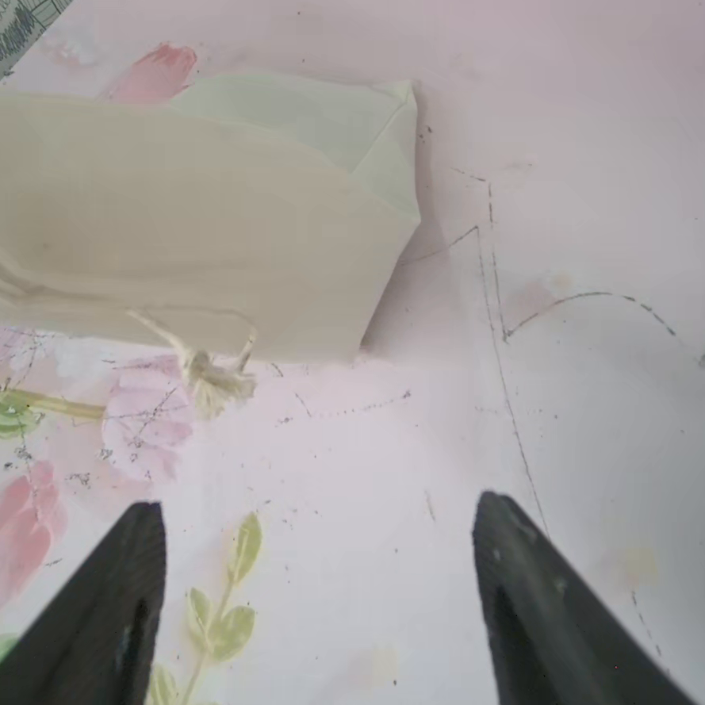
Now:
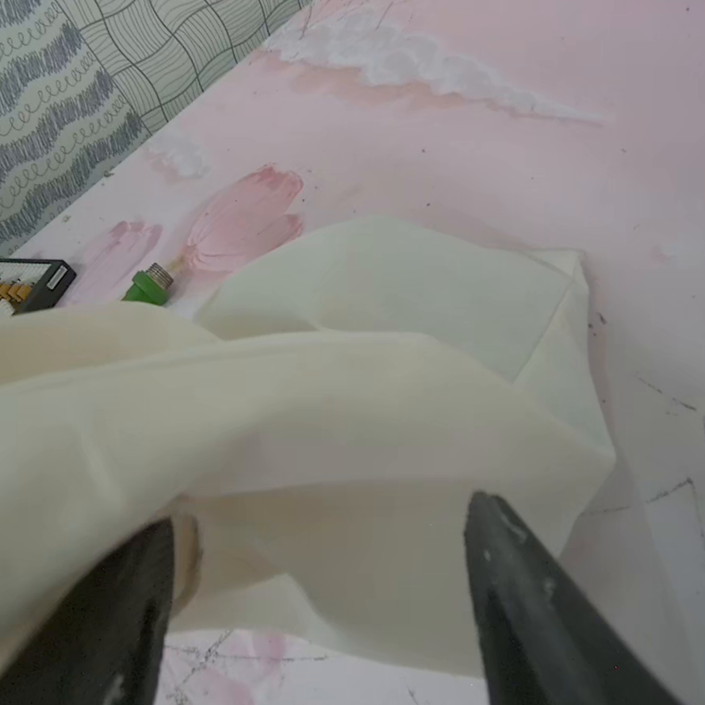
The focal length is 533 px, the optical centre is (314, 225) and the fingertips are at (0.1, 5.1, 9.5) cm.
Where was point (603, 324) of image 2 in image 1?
[430, 133]
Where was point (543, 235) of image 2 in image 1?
[390, 72]
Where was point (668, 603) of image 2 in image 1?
[456, 302]
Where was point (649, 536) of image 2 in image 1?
[449, 266]
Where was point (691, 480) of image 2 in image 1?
[477, 226]
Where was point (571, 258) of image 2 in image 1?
[405, 86]
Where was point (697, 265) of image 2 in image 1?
[499, 78]
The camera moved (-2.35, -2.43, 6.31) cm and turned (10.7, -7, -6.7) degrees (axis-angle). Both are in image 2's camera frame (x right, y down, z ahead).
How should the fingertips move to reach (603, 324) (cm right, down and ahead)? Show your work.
Same point in image 1: (430, 133)
Lens distortion: small
With the camera's turn undone = (430, 133) rotated by (-10.7, 7, 6.7) degrees = (503, 250)
Parallax in x = 503 - 603 = -100 px
Pixels from centre = 503 - 314 = 189 px
Depth = (focal length × move right - pixels from centre × move ahead) / parallax = (533 × (-2.35) - 189 × 6.31) / (-100) = (-1252.55 - 1192.59) / (-100) = -2445.14 / (-100) = 24.5 cm
Right of the camera ≈ 13.4 cm
Down from the camera ≈ 4.2 cm
Offset = (right, down, depth) - fingertips = (13.4, 4.2, 24.5) - (0.1, 5.1, 9.5) = (13.3, -0.9, 15.0) cm
Between the fingers? no
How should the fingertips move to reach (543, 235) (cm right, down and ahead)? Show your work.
Same point in image 1: (390, 72)
Lens distortion: small
With the camera's turn undone = (390, 72) rotated by (-10.7, 7, 6.7) degrees = (466, 186)
Parallax in x = 466 - 543 = -77 px
Pixels from centre = 466 - 314 = 152 px
Depth = (focal length × move right - pixels from centre × move ahead) / parallax = (533 × (-2.35) - 152 × 6.31) / (-77) = (-1252.55 - 959.12) / (-77) = -2211.67 / (-77) = 28.7 cm
Right of the camera = (x - centre x) × depth / focal length = (543 - 314) × 28.7 / 533 = 12.3 cm
Down from the camera = (y - centre y) × depth / focal length = (235 - 225) × 28.7 / 533 = 0.5 cm
Offset = (right, down, depth) - fingertips = (12.3, 0.5, 28.7) - (0.1, 5.1, 9.5) = (12.2, -4.6, 19.2) cm
Between the fingers? no
